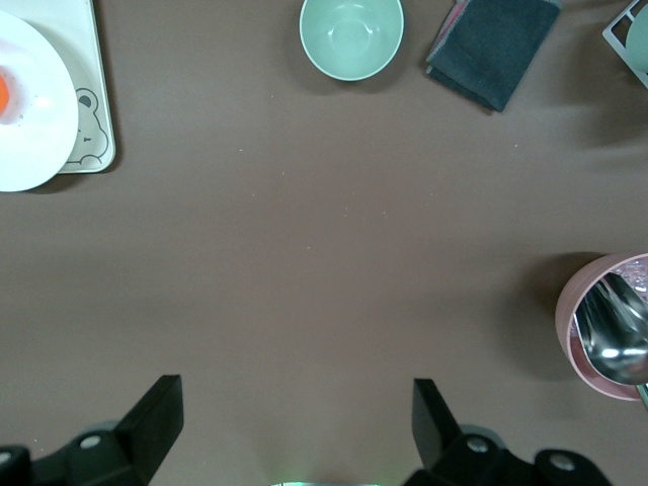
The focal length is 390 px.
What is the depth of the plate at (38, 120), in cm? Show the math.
Physical size ≈ 19.6 cm
Edges: (39, 33), (39, 184)
Size in pixels = 184 - 33 = 151 px
Depth = focal length × physical size / size in pixels = 390 × 19.6 / 151 = 50.6 cm
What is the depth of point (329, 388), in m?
0.619
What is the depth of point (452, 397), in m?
0.614
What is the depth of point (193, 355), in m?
0.613
